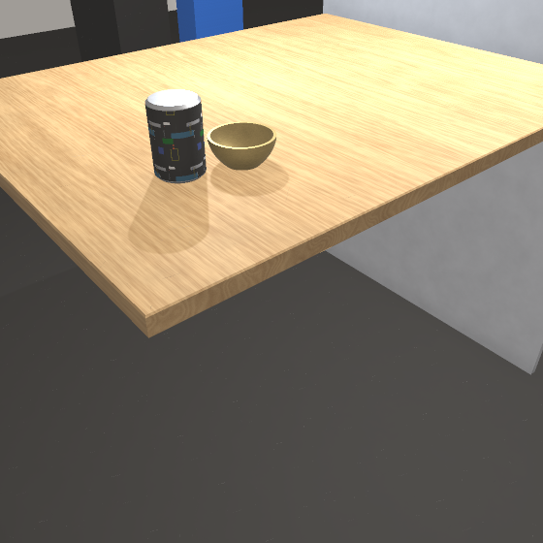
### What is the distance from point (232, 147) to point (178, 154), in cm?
7.4 cm

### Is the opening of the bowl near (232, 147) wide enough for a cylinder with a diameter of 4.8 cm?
yes

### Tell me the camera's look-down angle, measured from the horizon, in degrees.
36 deg

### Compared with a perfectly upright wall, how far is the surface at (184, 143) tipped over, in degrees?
0 deg

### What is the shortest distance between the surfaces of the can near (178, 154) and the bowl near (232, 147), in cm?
0.7 cm

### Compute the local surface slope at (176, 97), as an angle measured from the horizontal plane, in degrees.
0 deg

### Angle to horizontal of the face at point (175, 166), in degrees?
90 deg

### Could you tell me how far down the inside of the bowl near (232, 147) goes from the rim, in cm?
4.1 cm

